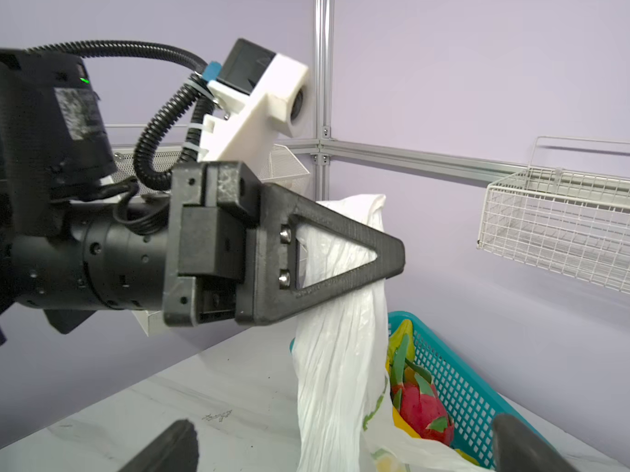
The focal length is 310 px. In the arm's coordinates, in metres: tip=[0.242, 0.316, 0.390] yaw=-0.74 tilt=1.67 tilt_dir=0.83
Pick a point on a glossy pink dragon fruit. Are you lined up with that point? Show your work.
Glossy pink dragon fruit: at (423, 408)
Going straight down, the gripper lands: below the image
Error right in the image ≈ 0.130 m
Error up in the image ≈ 0.268 m
Image right, in the arm's axes = (cos(yaw), sin(yaw)) = (cos(-0.74), sin(-0.74)) = (0.738, -0.674)
Image up, in the arm's axes = (-sin(yaw), cos(yaw)) = (0.674, 0.738)
Move = error right * image right + error up * image up = 0.130 * (0.738, -0.674) + 0.268 * (0.674, 0.738) = (0.277, 0.110) m
Target = tip + move = (0.242, 0.316) + (0.277, 0.110) = (0.519, 0.426) m
Distance to move = sqrt(0.277^2 + 0.110^2) = 0.298 m
Lined up (within 0.02 m)? 0.298 >= 0.02, so no
